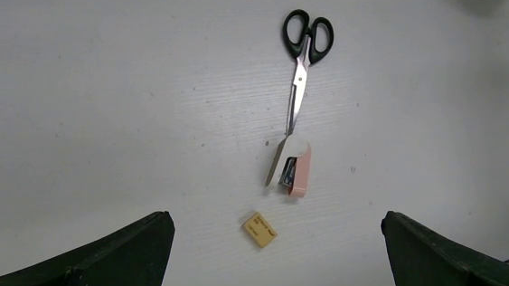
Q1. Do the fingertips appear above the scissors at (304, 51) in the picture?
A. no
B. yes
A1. A

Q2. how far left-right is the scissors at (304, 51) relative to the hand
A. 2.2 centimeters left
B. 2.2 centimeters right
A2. B

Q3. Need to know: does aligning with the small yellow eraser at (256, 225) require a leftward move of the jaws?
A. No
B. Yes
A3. B

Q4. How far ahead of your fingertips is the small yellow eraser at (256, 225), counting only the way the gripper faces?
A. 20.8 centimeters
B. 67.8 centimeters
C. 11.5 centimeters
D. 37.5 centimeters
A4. C

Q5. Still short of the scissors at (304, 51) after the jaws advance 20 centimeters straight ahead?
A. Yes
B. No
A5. A

